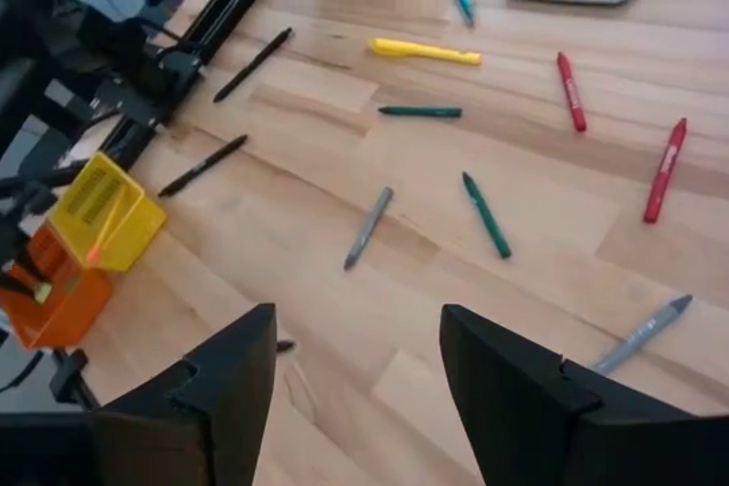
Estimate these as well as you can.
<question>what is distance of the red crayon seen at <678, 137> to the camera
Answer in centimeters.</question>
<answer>32.0 centimeters</answer>
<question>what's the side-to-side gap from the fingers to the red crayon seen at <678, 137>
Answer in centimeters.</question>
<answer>Right 25.3 centimeters</answer>
